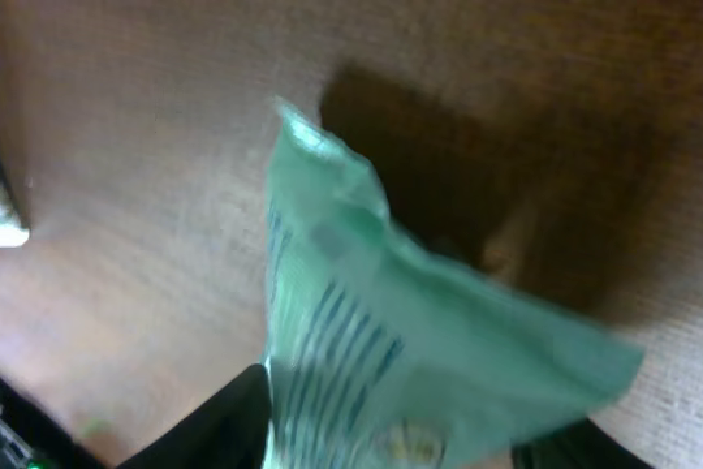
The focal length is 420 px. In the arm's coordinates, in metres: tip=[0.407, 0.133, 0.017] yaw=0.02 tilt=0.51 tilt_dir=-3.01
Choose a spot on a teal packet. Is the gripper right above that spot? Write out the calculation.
Teal packet: at (431, 366)
Spot straight below the gripper: (382, 388)
Error right in the picture ≈ 0.014 m
Error up in the picture ≈ 0.022 m
Picture right, in the arm's axes = (cos(yaw), sin(yaw)) = (cos(0.02), sin(0.02)) = (1.000, 0.020)
Picture up, in the arm's axes = (-sin(yaw), cos(yaw)) = (-0.020, 1.000)
Move = error right · picture right + error up · picture up = 0.014 · (1.000, 0.020) + 0.022 · (-0.020, 1.000) = (0.014, 0.022) m
New position = tip + move = (0.407, 0.133) + (0.014, 0.022) = (0.421, 0.155) m
Distance to move = √(0.014² + 0.022²) = 0.026 m
Lined up (within 0.02 m)? 0.026 ≥ 0.02, so no
